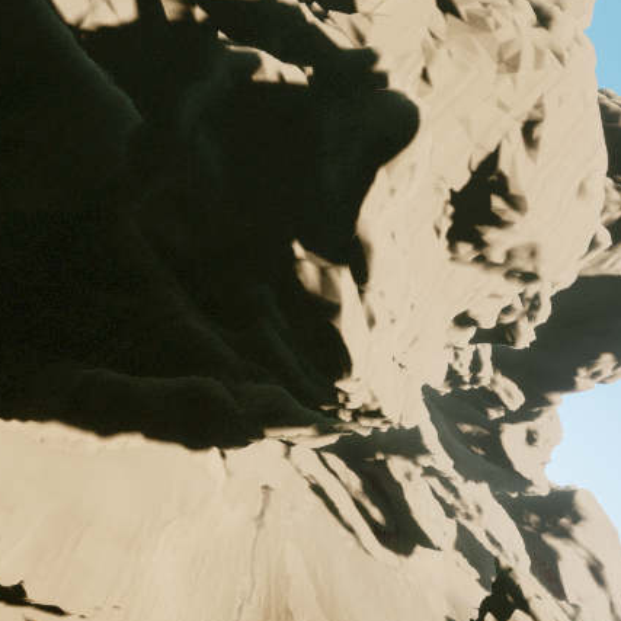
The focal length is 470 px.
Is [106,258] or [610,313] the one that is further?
[610,313]

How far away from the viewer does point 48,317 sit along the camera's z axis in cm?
1416

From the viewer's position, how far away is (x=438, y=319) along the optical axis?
20729 mm

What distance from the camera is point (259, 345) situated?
13674 millimetres

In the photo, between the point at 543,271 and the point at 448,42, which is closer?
the point at 448,42

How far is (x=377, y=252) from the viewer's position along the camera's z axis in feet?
34.3

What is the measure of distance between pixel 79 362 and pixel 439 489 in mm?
44546

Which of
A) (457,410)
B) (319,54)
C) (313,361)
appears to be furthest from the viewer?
(457,410)

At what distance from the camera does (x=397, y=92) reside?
10.7 m

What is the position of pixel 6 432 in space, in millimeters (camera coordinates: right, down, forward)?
(-12597, 5188, 20381)

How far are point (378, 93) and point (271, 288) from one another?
16.8 feet

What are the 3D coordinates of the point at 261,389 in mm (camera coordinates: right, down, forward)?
(-2049, 3440, 20160)

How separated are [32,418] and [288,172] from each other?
1760 centimetres

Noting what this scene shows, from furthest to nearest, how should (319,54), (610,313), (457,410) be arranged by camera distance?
(457,410)
(610,313)
(319,54)

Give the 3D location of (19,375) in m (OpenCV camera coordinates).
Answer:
(-9.44, 2.21, 16.06)

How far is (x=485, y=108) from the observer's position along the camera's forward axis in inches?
715

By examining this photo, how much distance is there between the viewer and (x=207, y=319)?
12837mm

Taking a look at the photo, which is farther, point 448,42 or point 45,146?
point 448,42

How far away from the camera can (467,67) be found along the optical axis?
16524 millimetres

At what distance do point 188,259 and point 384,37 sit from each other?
912 cm

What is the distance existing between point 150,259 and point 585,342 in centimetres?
4791

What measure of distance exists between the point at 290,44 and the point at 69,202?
7.21 metres

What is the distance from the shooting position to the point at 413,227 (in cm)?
1844
